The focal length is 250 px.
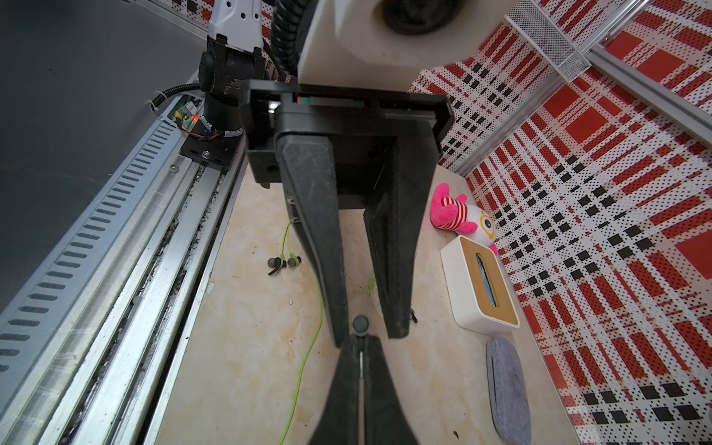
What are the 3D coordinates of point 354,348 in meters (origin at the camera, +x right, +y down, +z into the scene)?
(-0.001, 0.041, 0.085)

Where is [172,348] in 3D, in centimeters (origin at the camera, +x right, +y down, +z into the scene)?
(-20.5, 13.3, 27.2)

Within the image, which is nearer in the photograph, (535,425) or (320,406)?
(320,406)

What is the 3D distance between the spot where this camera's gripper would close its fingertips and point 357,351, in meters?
0.014

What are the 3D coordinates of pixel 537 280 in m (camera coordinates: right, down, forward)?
(0.492, 0.159, 0.684)

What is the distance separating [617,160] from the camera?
581mm

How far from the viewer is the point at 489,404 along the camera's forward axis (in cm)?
43.1

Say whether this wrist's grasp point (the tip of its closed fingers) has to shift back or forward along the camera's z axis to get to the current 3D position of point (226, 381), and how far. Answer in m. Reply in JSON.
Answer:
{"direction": "forward", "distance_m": 0.176}

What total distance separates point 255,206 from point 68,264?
21.0 cm

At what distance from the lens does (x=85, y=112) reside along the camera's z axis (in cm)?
35.6

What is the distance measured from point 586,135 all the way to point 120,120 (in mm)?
1001

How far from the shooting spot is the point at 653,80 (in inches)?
21.75

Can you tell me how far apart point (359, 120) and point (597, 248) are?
73.9cm

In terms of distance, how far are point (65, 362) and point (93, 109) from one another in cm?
33.1

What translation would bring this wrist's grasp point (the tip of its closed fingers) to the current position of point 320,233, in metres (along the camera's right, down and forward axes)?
(-0.016, -0.045, 0.005)

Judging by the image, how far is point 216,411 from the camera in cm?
25.4

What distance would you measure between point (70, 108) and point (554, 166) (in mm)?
1027

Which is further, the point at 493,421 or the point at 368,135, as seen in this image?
the point at 493,421

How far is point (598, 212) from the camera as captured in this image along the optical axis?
23.45 inches

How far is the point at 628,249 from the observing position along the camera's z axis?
534 millimetres

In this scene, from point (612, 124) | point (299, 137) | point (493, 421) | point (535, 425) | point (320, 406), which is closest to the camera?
point (299, 137)

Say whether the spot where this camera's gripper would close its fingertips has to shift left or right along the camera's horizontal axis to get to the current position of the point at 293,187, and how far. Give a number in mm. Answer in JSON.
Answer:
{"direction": "left", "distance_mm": 27}

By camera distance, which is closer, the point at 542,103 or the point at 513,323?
the point at 513,323

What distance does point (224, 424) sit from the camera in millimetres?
252

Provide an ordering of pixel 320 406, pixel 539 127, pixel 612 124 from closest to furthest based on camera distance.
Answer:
1. pixel 320 406
2. pixel 612 124
3. pixel 539 127

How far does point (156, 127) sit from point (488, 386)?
0.703m

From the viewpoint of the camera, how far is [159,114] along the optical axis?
1.368 ft
